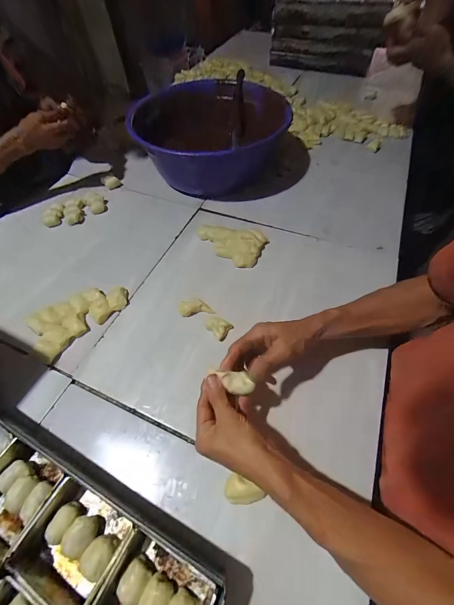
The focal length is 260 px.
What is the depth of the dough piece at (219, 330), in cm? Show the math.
Endpoints: (206, 319), (227, 334)
Physical span ≈ 4.8 cm
Span in the image = √((227 - 206)² + (334 - 319)²) = 26 px
Distance = focal length × physical span / span in the image = 260 × 4.8 / 26 = 48.0 cm
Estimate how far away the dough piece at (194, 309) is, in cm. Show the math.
Endpoints: (180, 314), (213, 310)
Physical span ≈ 6.6 cm
Span in the image = √((213 - 180)² + (314 - 310)²) = 33 px
Distance = focal length × physical span / span in the image = 260 × 6.6 / 33 = 52.0 cm
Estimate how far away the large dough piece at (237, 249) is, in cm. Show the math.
Endpoints: (197, 234), (268, 242)
Physical span ≈ 16.7 cm
Span in the image = √((268 - 197)² + (242 - 234)²) = 71 px
Distance = focal length × physical span / span in the image = 260 × 16.7 / 71 = 61.2 cm
